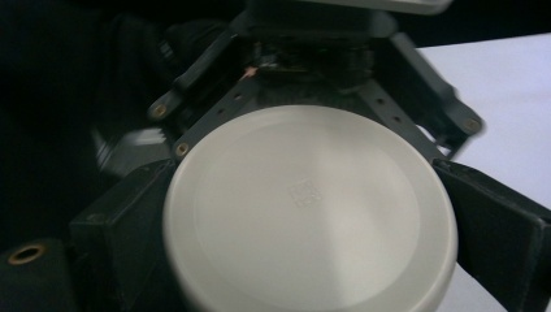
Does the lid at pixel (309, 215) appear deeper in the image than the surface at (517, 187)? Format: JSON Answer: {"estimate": false}
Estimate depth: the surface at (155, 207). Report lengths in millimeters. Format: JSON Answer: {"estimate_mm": 74}
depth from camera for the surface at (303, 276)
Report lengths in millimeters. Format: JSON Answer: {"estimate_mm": 64}
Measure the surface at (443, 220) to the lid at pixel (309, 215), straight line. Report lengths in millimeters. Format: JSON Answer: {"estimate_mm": 34}
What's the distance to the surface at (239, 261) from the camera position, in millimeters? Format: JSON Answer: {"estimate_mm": 65}
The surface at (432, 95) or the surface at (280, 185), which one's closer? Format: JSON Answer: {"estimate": "surface at (280, 185)"}
